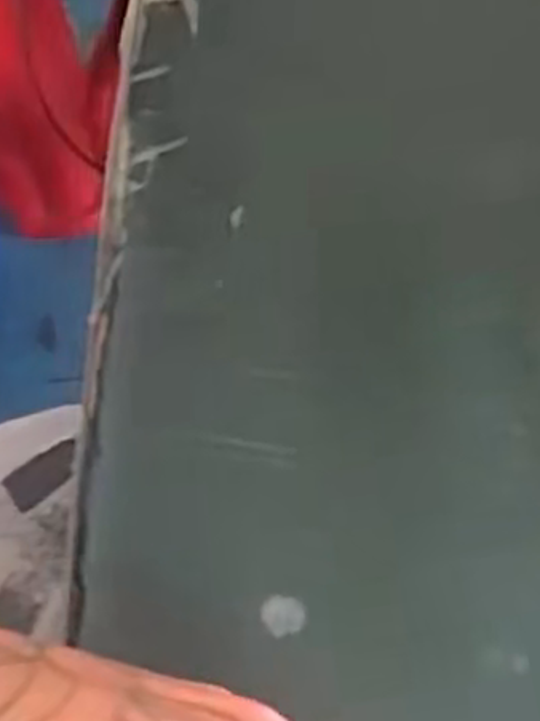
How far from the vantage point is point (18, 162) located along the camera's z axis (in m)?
1.01

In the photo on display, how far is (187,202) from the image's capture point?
289 millimetres

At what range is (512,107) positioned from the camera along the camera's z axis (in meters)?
0.30

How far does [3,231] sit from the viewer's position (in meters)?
1.07

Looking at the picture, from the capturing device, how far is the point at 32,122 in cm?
98.3
